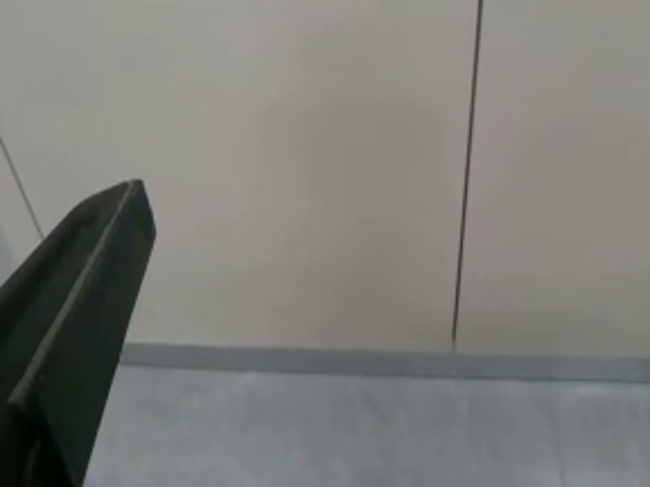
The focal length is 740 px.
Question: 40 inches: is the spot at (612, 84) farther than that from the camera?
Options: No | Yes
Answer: No

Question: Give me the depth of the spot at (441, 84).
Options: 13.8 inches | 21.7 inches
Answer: 21.7 inches

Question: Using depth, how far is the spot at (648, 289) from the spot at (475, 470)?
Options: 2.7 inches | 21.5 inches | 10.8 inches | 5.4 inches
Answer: 10.8 inches

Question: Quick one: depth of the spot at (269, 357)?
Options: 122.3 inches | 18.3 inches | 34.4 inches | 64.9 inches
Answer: 34.4 inches

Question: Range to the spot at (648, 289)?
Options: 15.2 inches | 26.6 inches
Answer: 26.6 inches

